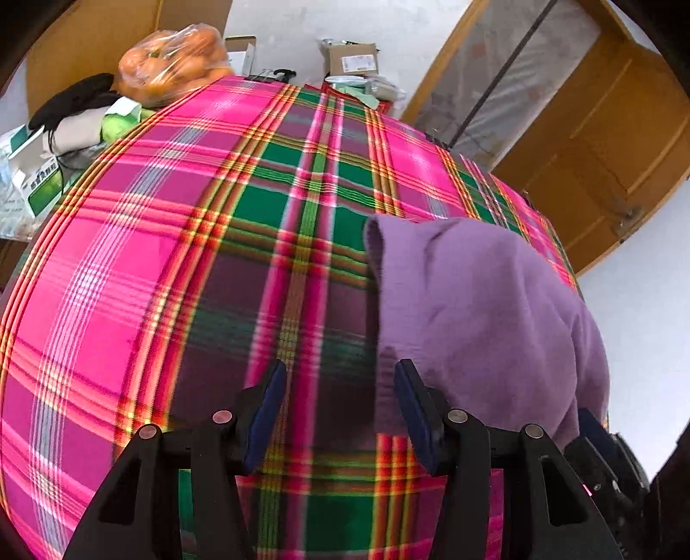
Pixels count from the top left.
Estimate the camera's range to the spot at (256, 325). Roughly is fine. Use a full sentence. The estimated depth of the spot at (256, 325) from the camera is 15 centimetres.
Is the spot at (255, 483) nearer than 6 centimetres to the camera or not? nope
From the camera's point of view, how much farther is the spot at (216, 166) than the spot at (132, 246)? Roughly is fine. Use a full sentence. From the viewpoint, the spot at (216, 166) is farther than the spot at (132, 246) by approximately 6 centimetres.
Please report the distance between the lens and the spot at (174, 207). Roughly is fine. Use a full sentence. In camera coordinates, the spot at (174, 207) has a depth of 16 centimetres.
